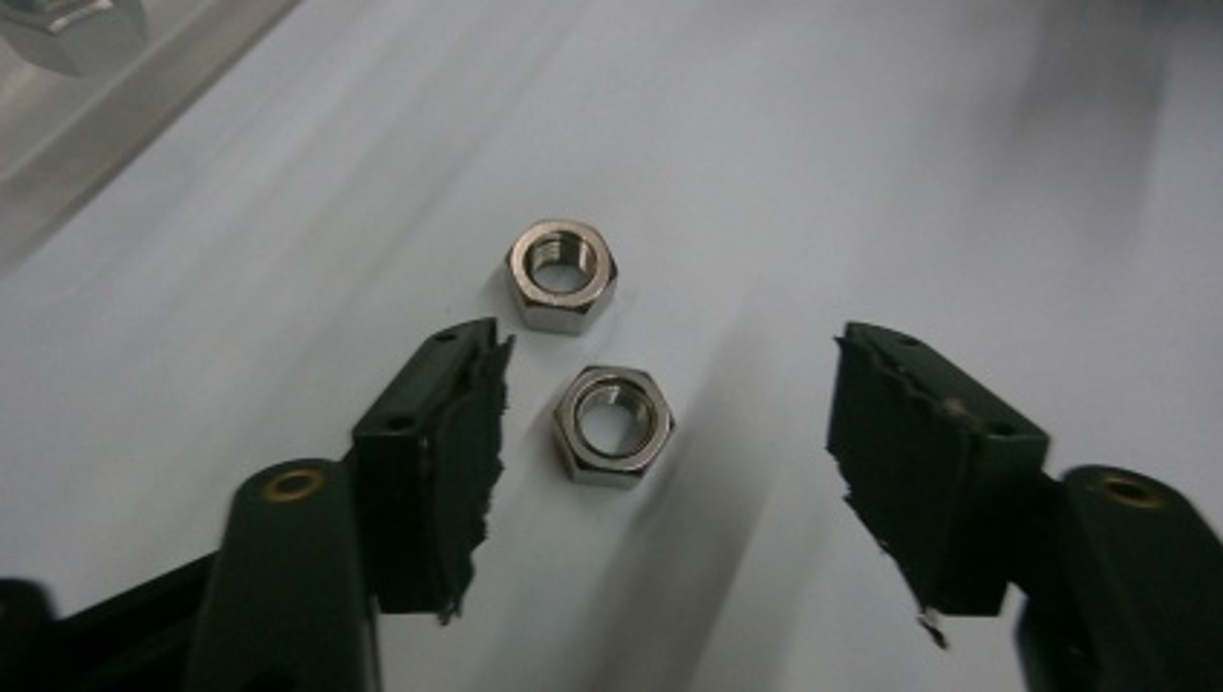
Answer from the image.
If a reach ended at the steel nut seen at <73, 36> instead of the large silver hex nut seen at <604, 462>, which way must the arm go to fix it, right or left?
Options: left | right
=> right
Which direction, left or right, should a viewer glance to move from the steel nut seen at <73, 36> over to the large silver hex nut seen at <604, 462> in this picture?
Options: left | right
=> right
